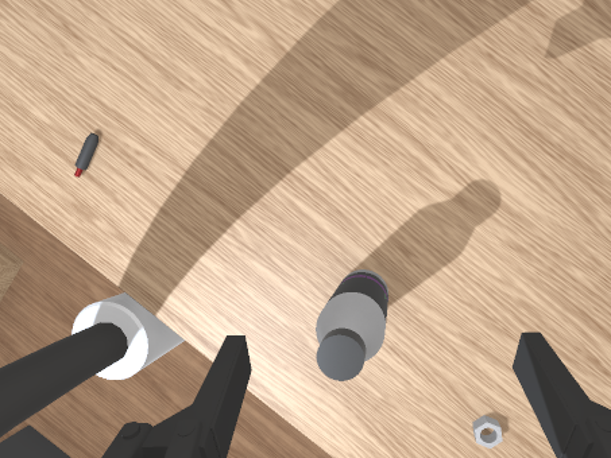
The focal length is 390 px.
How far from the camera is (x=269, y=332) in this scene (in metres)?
0.42

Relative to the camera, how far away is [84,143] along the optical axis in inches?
17.38

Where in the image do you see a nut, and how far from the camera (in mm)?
[490,438], 367 mm

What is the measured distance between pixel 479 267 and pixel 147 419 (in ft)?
4.97

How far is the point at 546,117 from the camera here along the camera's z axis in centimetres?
34.2

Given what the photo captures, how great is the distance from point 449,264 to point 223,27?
1.048ft

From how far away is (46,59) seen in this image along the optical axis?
17.93 inches

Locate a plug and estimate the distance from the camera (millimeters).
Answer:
(86, 154), 443 millimeters

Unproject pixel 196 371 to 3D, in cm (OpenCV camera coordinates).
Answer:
(-38.3, 51.8, 142.5)

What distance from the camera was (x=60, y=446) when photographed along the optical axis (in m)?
1.59

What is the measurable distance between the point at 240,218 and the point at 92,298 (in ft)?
4.29

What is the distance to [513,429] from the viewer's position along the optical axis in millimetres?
367

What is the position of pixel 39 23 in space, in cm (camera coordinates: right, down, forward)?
(-26.6, -20.6, 45.4)

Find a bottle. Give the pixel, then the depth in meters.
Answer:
(352, 325), 0.254 meters

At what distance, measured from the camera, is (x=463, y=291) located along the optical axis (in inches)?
14.57

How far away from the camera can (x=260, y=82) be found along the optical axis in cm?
40.3

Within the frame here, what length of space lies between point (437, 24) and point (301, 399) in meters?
0.40
